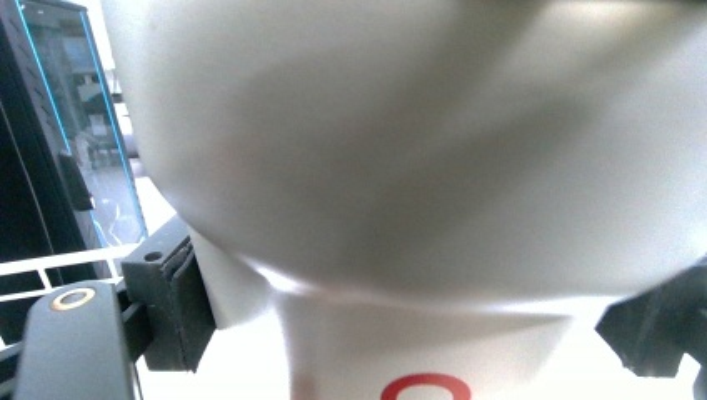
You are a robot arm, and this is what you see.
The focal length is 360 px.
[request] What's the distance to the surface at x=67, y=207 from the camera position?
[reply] 1016 millimetres
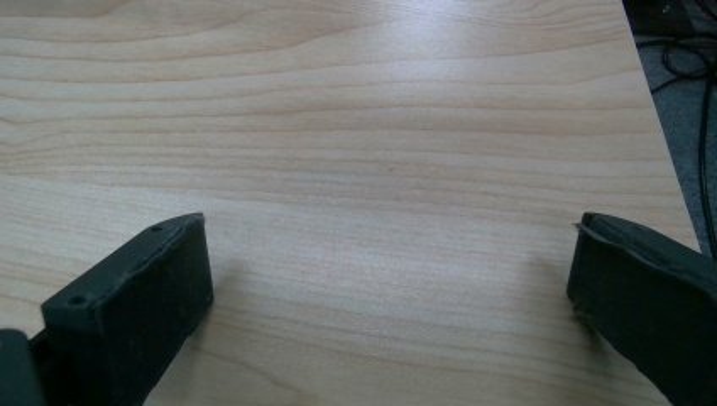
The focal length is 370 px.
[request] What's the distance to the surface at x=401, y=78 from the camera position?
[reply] 139 millimetres
